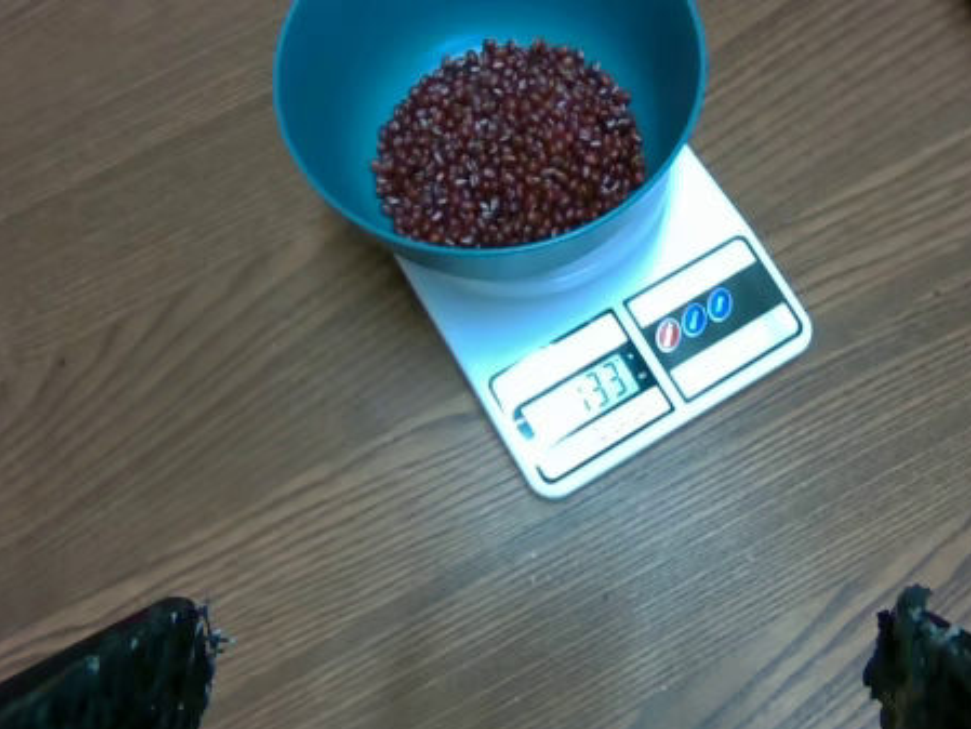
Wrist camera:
How much reach is still needed along the approach axis to get level with the white scale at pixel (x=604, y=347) in m? 0.23
How far is the blue bowl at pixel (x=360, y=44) displaced vertically from the end effector's aim, in the end effector frame in m? 0.07 up
Is the blue bowl still farther away than 0.35 metres along the line the tool tip is pointing? no
Check: the white scale lies to the left of the end effector? no
Where does the blue bowl sit, left or right, with respect to the gripper? left
